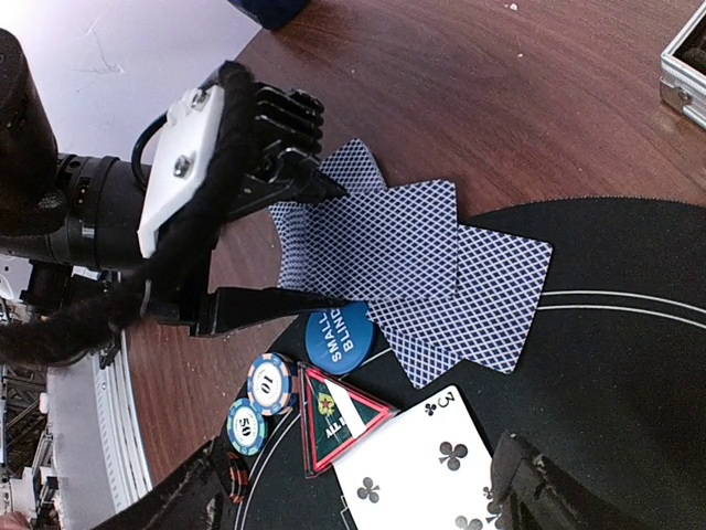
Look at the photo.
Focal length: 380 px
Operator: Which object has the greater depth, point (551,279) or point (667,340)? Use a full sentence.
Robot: In this photo, of point (551,279) and point (667,340), the more distant one is point (551,279).
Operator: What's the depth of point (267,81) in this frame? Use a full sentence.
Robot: The distance between the camera and point (267,81) comes out to 37.8 cm.
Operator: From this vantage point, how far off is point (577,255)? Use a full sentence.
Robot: Point (577,255) sits 15.0 cm from the camera.
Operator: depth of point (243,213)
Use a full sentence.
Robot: The photo places point (243,213) at a depth of 12.0 cm.
